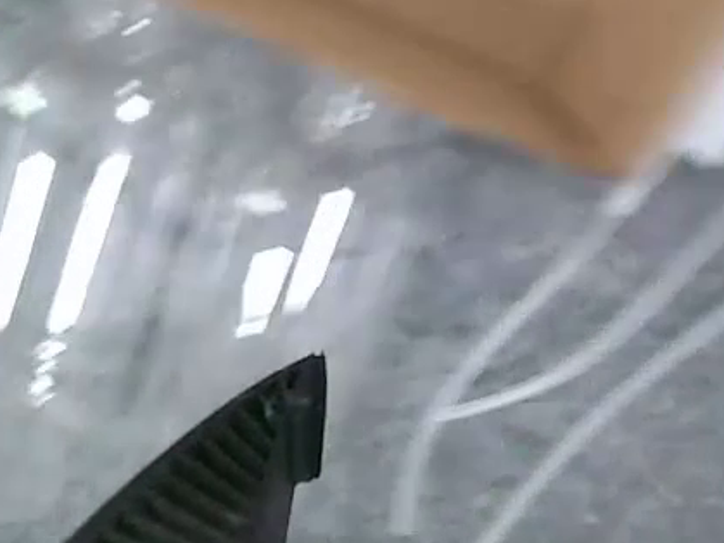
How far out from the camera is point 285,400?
0.119m

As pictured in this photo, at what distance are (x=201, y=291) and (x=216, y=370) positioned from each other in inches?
0.85

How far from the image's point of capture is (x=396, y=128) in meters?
0.163

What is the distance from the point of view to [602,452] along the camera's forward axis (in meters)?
0.193

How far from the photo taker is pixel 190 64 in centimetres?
16.0

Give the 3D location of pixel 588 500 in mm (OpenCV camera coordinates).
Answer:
(59, 59, 200)

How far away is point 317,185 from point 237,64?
1.17 inches

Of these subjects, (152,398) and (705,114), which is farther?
(152,398)

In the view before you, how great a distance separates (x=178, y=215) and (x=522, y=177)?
0.249ft

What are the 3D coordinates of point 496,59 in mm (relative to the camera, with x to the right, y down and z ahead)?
(27, -42, 154)

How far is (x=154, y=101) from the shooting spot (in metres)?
0.164

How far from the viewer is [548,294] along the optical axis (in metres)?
0.176

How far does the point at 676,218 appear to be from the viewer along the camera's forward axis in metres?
0.166

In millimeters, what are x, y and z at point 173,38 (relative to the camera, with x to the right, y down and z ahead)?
(-38, -47, 158)

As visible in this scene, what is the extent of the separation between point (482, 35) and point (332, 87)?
0.032 meters

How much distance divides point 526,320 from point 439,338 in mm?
21

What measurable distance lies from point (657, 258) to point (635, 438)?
0.160 feet

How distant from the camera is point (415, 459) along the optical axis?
0.199m

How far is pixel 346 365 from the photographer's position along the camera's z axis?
0.188 meters
